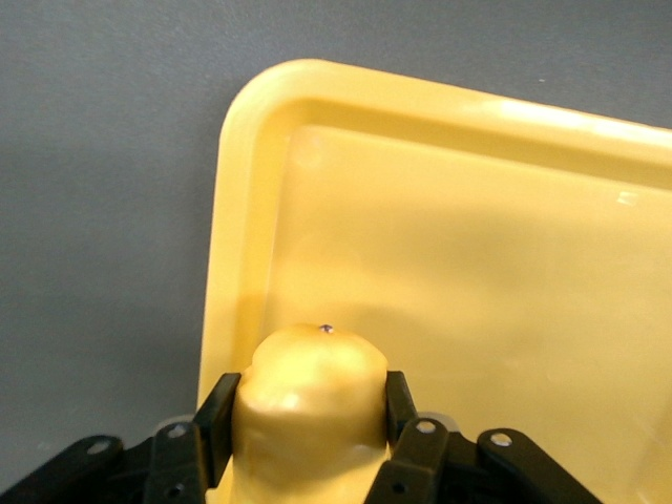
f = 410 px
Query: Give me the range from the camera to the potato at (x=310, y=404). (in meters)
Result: It's roughly 0.135 m from the lens.
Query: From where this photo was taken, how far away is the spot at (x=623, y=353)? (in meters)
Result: It's about 0.223 m away.
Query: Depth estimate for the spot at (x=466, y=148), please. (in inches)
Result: The depth is 7.5 in.
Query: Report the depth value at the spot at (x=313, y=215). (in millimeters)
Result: About 199 mm from the camera.
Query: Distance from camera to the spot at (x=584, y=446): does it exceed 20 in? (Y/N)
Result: N
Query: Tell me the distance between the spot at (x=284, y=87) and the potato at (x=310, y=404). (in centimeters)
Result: roughly 12.3 cm
